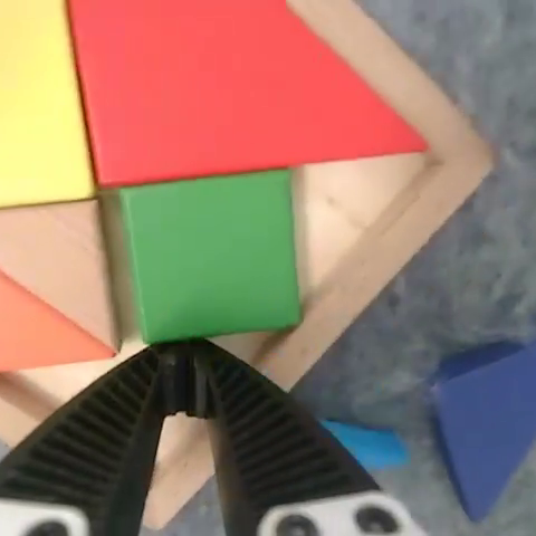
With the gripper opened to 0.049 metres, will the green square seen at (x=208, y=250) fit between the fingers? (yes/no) Yes.
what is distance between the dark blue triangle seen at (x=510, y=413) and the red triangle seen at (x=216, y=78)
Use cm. Around 10.7 centimetres.
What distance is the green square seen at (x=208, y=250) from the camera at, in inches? Around 4.3 inches.
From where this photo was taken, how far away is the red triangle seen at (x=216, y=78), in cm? Around 10.0 centimetres.
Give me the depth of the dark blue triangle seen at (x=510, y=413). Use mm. Around 126 millimetres.
